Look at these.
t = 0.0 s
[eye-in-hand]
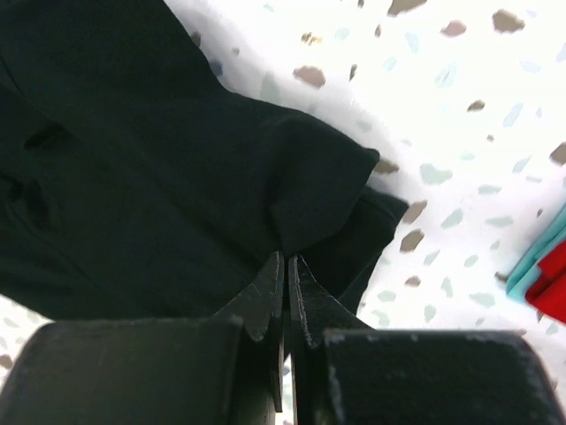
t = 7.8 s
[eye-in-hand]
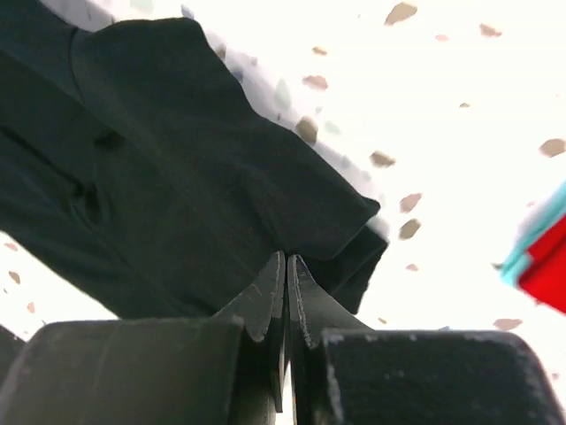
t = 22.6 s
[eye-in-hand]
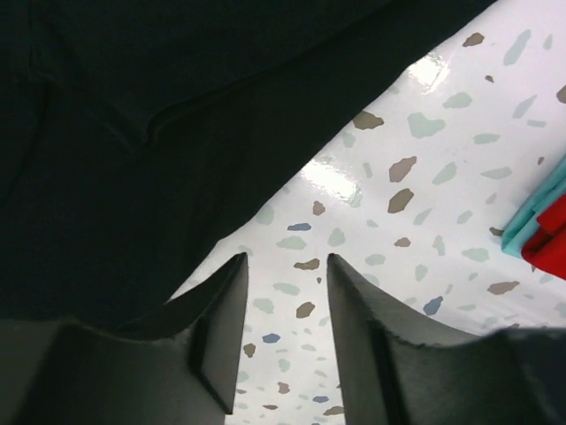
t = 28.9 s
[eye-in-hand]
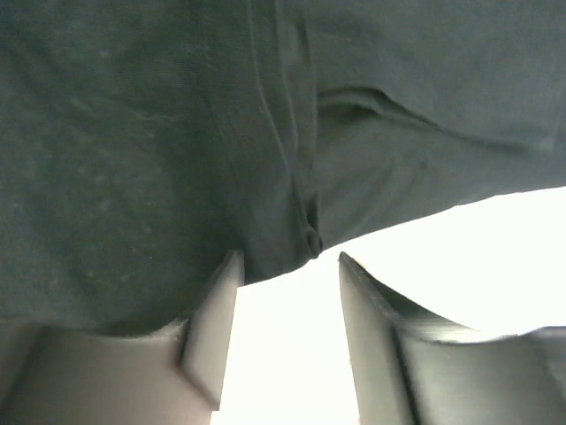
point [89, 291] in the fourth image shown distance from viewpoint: 6.0in
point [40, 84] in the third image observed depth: 7.7in
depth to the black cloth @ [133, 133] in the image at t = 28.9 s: 5.4in
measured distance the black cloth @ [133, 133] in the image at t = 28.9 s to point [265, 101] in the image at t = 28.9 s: 2.1in
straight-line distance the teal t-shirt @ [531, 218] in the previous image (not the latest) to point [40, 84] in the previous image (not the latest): 12.1in
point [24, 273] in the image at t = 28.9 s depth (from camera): 5.5in
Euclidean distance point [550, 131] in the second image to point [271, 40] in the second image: 8.2in
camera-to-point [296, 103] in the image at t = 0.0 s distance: 9.0in
